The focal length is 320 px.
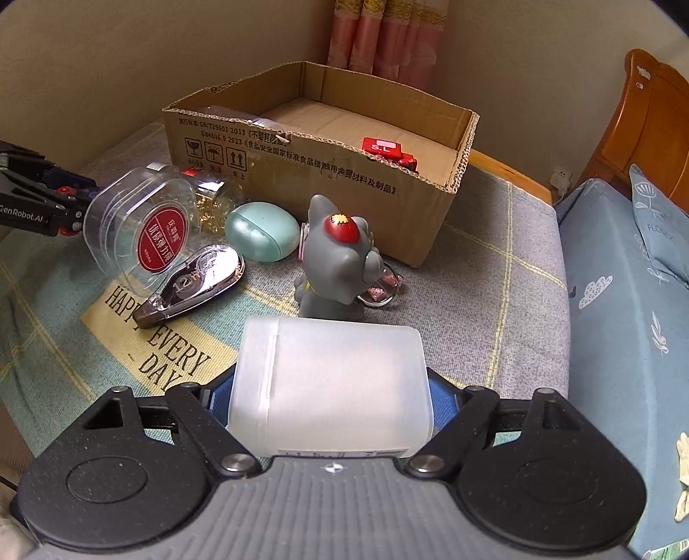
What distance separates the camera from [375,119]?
1.279 feet

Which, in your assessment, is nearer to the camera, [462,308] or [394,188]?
[394,188]

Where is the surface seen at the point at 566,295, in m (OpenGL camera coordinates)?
(0.230, 0.000, -0.257)

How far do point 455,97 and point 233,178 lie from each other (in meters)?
1.25

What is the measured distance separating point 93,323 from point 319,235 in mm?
171

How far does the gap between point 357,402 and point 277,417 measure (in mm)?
28

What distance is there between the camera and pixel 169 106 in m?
0.22

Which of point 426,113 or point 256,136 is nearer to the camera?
point 256,136

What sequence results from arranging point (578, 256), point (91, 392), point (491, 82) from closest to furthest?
point (91, 392) < point (578, 256) < point (491, 82)

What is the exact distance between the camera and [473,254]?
0.878 ft

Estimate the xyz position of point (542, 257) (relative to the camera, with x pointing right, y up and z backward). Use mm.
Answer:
(220, 40, -284)

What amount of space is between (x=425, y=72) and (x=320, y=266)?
103.3cm

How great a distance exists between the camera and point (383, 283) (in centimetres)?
22.8

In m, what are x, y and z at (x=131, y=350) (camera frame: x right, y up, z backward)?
(-0.130, -0.035, -0.175)

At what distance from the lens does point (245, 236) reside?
0.723 feet

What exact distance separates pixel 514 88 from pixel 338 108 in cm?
104.8

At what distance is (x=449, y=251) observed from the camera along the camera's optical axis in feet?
0.86

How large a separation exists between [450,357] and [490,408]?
131 mm

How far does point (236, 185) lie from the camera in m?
0.23

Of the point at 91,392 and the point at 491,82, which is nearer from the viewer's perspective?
the point at 91,392

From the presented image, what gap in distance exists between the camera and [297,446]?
0.10m

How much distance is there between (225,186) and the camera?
21.9 centimetres

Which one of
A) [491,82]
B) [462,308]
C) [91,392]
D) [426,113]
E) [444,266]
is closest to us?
[91,392]
